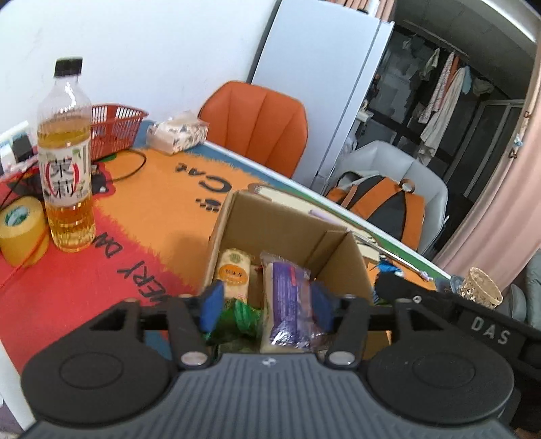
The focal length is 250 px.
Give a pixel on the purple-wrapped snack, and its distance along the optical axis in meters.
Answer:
(290,301), 0.230 meters

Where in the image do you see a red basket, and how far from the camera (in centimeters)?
(112, 128), 40.1 centimeters

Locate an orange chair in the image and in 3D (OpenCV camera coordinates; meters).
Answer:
(256, 121), at (-0.053, -0.460, 1.051)

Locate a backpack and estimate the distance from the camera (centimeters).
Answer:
(382, 202), 79.5 centimeters

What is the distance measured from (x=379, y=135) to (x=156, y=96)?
2941 millimetres

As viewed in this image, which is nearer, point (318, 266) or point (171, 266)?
point (171, 266)

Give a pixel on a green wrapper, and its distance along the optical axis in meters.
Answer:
(236, 319), 0.203 meters

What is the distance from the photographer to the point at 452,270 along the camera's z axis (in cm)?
145.3

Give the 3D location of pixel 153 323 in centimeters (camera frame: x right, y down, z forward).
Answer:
(-4.5, 3.8, 8.6)

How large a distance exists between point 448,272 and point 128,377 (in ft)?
6.500

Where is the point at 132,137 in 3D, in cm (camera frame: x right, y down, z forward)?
(-31.0, -20.1, 48.8)

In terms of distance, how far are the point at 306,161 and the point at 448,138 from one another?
8.594ft

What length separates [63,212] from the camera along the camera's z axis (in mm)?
211

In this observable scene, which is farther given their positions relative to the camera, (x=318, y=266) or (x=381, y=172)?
(x=381, y=172)

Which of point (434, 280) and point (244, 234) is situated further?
point (434, 280)

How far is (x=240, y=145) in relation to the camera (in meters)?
1.078

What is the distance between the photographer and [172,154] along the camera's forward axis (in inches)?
21.18

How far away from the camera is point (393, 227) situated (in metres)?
0.760

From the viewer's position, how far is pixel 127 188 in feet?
1.266

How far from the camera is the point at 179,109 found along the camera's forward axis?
0.835m

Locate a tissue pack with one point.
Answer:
(178, 135)

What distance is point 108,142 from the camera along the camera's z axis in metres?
0.410

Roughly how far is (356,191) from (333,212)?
31.9 cm
